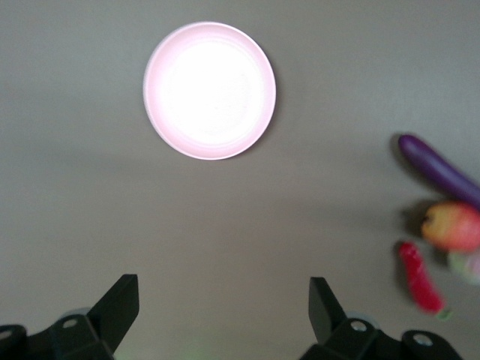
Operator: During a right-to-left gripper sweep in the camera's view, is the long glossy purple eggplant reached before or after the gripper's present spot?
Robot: Before.
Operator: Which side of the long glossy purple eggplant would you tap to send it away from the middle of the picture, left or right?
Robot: Left.
